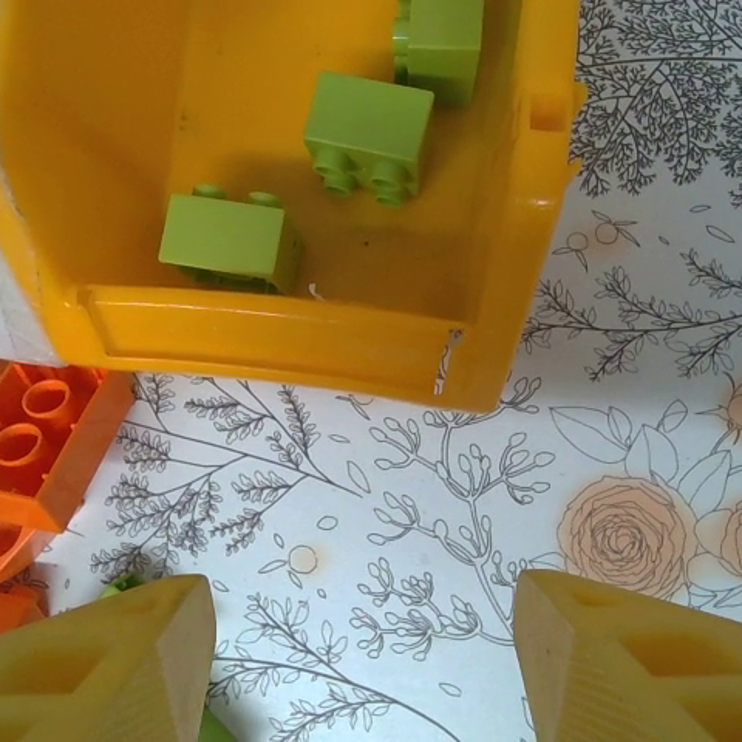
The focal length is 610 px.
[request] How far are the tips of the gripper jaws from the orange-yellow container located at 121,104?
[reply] approx. 14.5 cm
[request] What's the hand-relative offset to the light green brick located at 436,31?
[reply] 2.1 cm right, 8.6 cm up, 11.1 cm forward
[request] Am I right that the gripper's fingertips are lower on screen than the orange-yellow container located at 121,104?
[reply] yes
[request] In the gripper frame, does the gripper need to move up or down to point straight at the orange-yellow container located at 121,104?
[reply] up
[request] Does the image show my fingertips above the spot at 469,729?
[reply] yes
